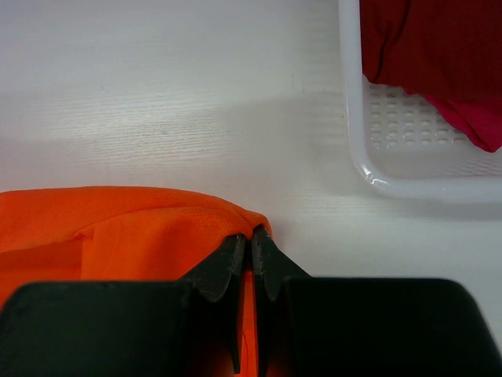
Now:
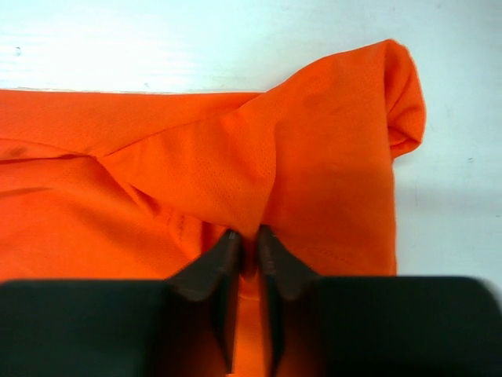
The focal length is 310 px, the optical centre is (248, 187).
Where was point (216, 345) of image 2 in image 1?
on the gripper
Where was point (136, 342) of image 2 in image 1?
on the gripper
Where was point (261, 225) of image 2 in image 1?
moved
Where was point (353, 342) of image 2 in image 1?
on the gripper
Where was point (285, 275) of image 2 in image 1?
on the gripper
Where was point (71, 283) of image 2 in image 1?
on the gripper
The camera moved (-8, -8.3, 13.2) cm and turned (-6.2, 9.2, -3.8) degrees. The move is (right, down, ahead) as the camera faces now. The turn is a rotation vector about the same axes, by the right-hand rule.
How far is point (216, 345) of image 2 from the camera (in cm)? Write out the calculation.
Match in image 1: it moves with the camera, so can't triangulate
Depth: about 7.0 cm
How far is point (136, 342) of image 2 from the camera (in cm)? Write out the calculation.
Match in image 1: it moves with the camera, so can't triangulate
Depth: about 3.3 cm
